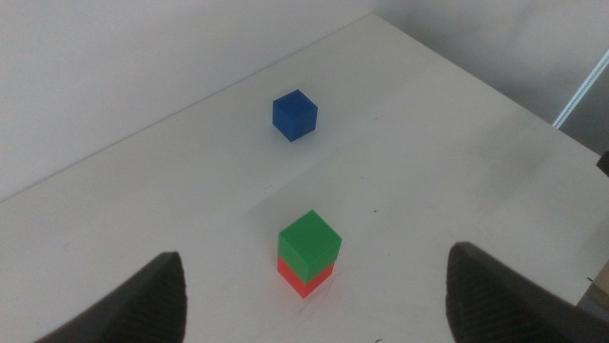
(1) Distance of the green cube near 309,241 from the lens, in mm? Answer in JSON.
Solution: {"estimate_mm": 482}
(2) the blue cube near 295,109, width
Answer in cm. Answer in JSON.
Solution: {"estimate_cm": 7.5}
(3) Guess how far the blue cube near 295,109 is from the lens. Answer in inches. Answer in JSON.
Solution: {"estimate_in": 27.0}
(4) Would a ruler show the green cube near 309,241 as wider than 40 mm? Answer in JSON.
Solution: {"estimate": true}
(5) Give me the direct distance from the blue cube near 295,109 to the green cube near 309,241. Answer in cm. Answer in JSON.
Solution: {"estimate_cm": 27.3}
